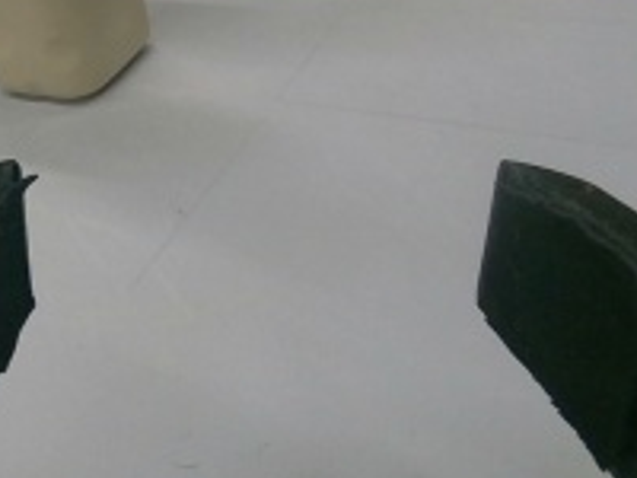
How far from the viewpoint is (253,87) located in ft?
1.168

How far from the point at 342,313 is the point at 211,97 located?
6.25 inches

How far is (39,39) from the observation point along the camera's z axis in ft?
1.075

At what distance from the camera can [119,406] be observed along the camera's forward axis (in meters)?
0.224

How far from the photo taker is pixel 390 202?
0.934 feet

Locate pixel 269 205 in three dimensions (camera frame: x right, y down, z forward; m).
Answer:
(-0.021, -0.014, 0.289)

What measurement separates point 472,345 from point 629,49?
193mm

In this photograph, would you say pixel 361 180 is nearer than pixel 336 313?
No

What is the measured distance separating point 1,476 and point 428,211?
0.586 feet

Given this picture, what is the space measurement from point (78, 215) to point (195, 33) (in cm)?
16.3

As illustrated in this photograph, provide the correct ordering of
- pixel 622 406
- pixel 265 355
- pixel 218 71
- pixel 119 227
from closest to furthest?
1. pixel 622 406
2. pixel 265 355
3. pixel 119 227
4. pixel 218 71

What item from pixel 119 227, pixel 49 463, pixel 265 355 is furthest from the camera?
pixel 119 227

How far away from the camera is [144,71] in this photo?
14.90 inches

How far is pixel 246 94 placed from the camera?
0.352 metres

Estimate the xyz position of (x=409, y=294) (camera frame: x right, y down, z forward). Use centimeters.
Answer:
(3.0, 1.9, 25.1)

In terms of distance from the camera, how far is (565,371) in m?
0.091

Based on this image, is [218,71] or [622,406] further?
[218,71]

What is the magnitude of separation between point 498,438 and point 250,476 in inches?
2.81

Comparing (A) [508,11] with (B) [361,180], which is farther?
(A) [508,11]

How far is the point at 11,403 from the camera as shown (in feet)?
0.744

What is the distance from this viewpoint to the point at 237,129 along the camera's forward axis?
13.03 inches

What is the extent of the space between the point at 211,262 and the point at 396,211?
7.5 cm

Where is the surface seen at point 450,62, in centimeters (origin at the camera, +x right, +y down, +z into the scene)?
(6.4, -8.8, 35.4)
